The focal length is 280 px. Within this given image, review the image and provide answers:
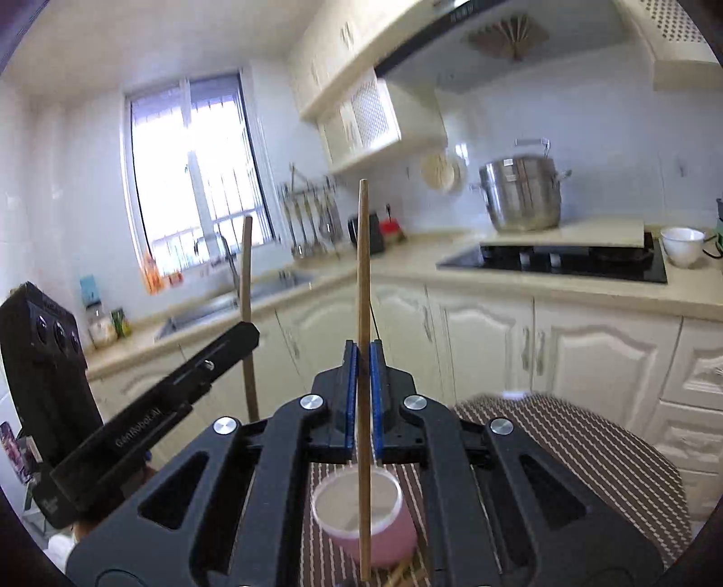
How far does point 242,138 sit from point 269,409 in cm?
162.5

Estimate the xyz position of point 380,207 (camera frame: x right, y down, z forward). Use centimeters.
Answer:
(12.6, -51.3, 194.0)

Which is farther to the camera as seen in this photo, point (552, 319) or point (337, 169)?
point (337, 169)

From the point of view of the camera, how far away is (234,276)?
4.642ft

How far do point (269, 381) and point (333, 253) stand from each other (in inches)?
37.89

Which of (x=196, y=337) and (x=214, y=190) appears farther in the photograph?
(x=214, y=190)

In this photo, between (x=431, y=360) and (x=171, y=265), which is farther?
(x=171, y=265)

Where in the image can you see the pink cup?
(389, 538)

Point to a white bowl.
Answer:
(683, 246)

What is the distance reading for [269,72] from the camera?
1.472 metres

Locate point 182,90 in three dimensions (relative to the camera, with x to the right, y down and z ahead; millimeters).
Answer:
(-1213, -1274, 1258)

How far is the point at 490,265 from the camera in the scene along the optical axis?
0.816 metres

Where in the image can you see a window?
(199, 172)

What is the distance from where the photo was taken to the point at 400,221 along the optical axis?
182.0cm

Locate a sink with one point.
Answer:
[232, 302]

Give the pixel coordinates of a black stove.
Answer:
[565, 262]

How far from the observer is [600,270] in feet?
1.687

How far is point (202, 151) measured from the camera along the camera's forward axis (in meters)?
1.438

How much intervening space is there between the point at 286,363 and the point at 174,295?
2.744 ft

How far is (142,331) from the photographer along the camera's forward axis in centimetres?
111.3

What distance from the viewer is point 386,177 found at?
5.808ft

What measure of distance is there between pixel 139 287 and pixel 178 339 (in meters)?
0.686
